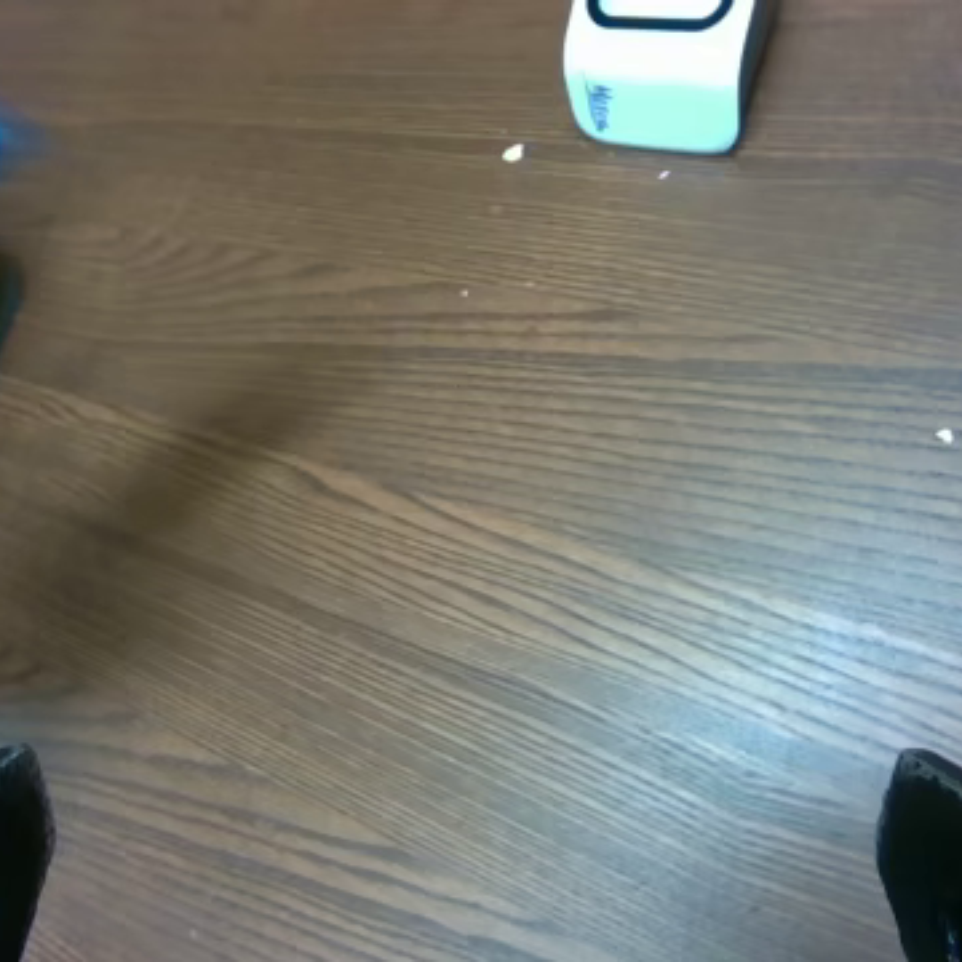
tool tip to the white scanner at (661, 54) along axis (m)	0.382
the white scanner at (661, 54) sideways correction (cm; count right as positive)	9.2
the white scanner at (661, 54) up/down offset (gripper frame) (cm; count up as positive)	8.4
